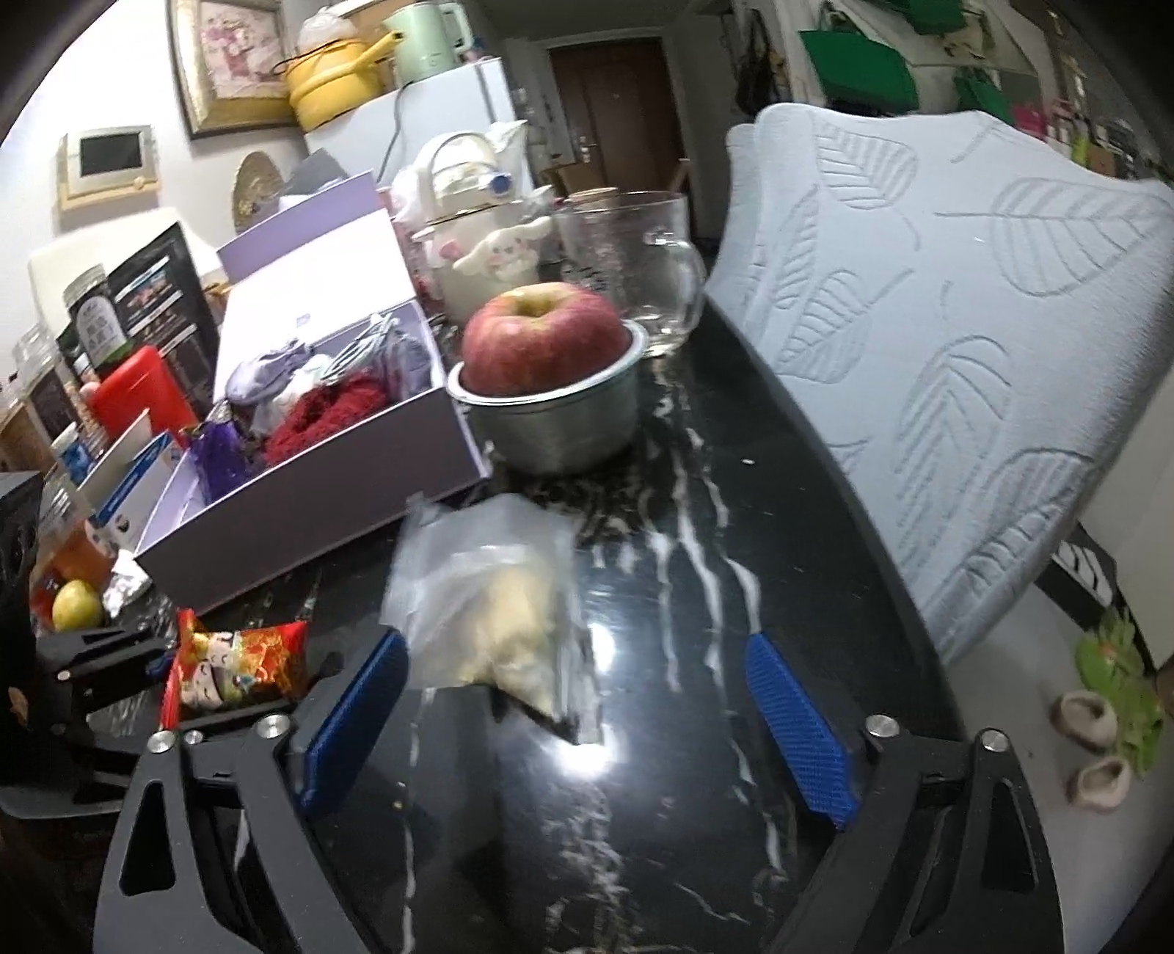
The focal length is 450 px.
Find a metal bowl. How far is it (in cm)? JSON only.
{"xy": [558, 426], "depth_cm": 19.0}
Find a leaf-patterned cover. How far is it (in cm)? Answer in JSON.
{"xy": [940, 331], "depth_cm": 20.2}
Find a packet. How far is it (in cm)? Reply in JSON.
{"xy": [235, 661], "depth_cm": 12.6}
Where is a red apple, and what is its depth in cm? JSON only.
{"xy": [544, 338], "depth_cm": 17.3}
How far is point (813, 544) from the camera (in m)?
0.165
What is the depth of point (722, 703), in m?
0.130
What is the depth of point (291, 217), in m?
0.389
